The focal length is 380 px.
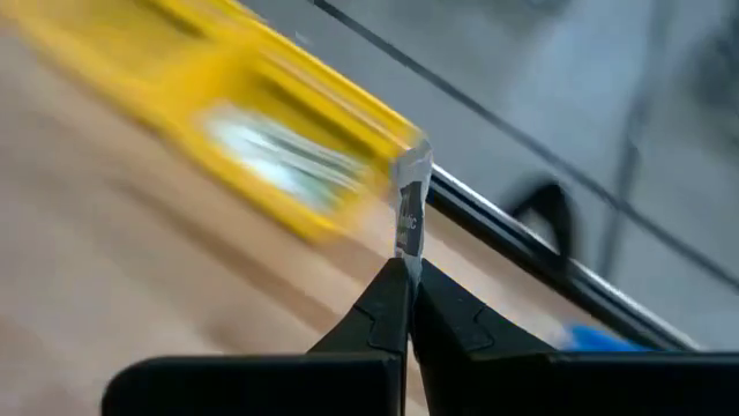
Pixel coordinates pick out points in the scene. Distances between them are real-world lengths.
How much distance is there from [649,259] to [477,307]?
1.900 metres

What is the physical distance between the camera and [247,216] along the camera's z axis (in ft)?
0.880

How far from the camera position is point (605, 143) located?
6.223 feet

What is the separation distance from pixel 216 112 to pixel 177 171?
0.181 ft

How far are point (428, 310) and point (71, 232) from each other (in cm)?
25.1

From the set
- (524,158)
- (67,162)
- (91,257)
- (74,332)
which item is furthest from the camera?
(524,158)

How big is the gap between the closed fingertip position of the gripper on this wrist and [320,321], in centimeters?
15.7

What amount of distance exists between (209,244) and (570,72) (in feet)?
7.817

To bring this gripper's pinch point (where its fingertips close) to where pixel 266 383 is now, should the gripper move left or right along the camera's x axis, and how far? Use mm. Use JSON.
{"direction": "left", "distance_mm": 21}

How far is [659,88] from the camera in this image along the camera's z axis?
7.674ft

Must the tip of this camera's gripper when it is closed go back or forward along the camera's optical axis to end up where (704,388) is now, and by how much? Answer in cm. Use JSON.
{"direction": "back", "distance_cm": 7.3}

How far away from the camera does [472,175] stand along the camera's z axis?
1.534m

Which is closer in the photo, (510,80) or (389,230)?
(389,230)

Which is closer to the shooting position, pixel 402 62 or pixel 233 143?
pixel 233 143

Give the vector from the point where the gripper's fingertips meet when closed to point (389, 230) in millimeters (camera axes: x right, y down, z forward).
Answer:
(0, -1, 189)

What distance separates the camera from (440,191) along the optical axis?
12.38 inches

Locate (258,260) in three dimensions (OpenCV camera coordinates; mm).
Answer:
(-81, 36, 255)

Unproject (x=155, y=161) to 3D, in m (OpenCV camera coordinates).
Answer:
(-0.159, -0.034, 0.268)

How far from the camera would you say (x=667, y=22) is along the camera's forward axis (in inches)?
111.93

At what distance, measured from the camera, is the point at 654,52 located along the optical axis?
2560 millimetres

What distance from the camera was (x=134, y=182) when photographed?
25.6cm

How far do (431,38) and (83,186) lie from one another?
192.1 centimetres

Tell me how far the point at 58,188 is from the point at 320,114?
0.186 meters

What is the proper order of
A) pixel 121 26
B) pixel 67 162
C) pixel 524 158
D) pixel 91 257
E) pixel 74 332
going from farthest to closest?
1. pixel 524 158
2. pixel 121 26
3. pixel 67 162
4. pixel 91 257
5. pixel 74 332

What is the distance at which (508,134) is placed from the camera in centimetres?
172.2

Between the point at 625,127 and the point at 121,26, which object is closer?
the point at 121,26

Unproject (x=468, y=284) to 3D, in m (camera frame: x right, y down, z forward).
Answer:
(0.072, 0.060, 0.294)
